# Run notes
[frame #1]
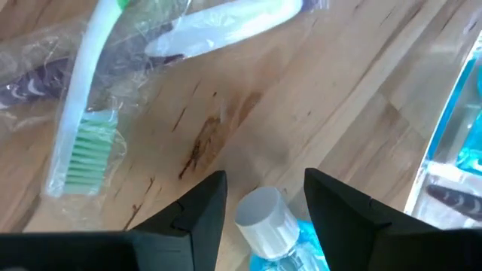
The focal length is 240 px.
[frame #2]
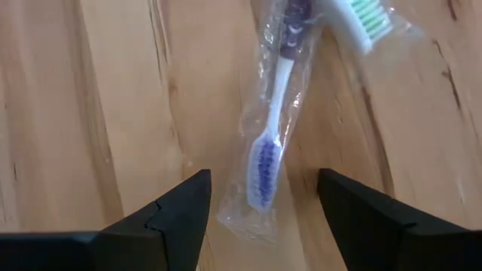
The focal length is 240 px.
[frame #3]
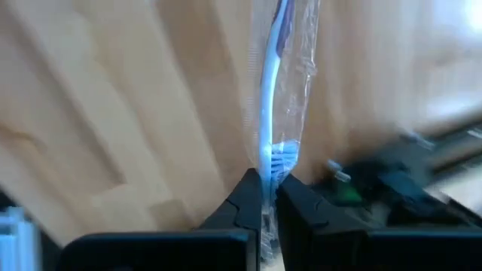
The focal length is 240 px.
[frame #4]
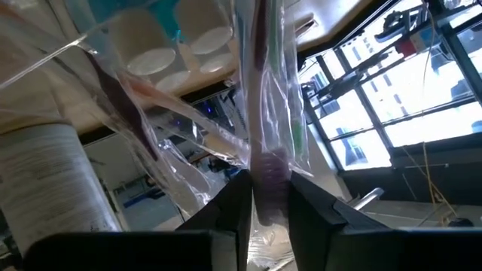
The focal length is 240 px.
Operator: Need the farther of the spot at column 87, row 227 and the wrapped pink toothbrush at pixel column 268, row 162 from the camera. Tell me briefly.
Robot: I'd go with the spot at column 87, row 227.
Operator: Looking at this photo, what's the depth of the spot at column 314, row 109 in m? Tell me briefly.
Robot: Roughly 3.602 m.
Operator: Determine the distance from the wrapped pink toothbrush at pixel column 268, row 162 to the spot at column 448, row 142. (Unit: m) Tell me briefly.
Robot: Best guess: 2.349 m.
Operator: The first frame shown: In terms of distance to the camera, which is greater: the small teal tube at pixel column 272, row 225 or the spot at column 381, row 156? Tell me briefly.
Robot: That's the spot at column 381, row 156.
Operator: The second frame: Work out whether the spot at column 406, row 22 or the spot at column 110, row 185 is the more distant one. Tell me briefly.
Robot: The spot at column 110, row 185.
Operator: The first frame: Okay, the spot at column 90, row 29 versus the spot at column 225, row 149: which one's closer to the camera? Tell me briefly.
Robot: The spot at column 90, row 29 sits closer.
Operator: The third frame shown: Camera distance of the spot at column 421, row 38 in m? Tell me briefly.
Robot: Roughly 0.250 m from the viewpoint.
